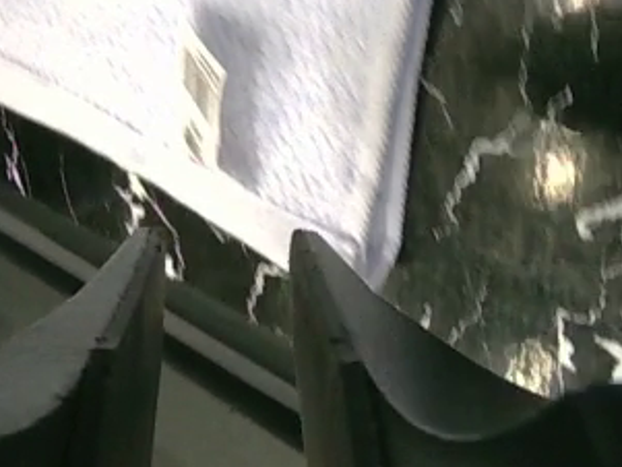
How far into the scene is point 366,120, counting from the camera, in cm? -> Looks like 19.3 cm.
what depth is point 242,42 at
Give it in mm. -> Roughly 209 mm.
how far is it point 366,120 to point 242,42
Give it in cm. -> approx 4.2 cm
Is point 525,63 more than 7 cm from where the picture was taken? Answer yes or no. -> Yes.
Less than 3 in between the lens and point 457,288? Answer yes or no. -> No.
